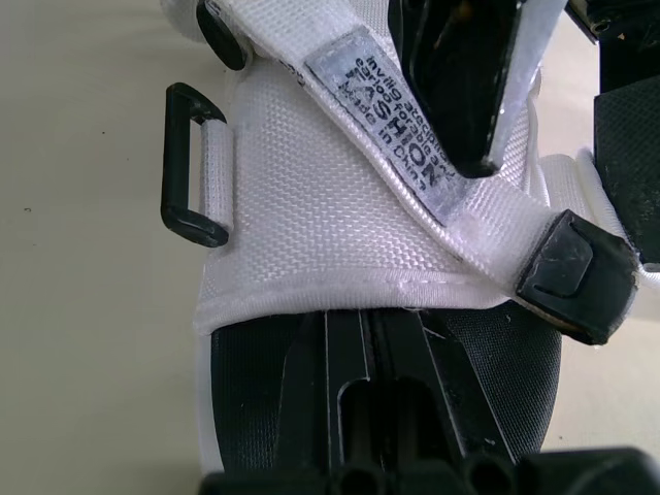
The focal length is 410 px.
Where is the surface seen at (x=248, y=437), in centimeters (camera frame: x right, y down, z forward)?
(-1.9, 4.3, 9.0)

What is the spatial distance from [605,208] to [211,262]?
3.73 inches

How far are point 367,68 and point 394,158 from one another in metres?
0.021

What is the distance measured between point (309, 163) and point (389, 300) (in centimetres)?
3.3

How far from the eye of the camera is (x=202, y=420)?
0.099 m

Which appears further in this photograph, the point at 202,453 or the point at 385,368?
the point at 202,453

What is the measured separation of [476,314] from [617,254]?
0.093 ft

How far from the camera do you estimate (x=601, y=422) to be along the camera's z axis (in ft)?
0.529

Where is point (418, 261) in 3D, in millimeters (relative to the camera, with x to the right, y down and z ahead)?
(16, 3, 76)

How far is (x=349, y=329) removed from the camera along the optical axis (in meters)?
0.070

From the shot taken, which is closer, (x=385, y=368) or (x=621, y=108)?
(x=385, y=368)

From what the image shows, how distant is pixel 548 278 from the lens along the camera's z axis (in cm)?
7.6

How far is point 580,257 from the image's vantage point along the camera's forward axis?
3.01 inches

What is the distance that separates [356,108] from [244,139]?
1.13 inches

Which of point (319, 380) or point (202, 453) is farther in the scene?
point (202, 453)

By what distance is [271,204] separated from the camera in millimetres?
88

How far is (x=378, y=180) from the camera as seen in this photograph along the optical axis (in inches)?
3.11

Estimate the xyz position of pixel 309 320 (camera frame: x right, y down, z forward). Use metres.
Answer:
(-0.004, 0.014, 0.077)

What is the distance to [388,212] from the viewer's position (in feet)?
0.255

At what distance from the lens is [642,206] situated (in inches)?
3.62

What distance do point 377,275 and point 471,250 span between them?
0.021m
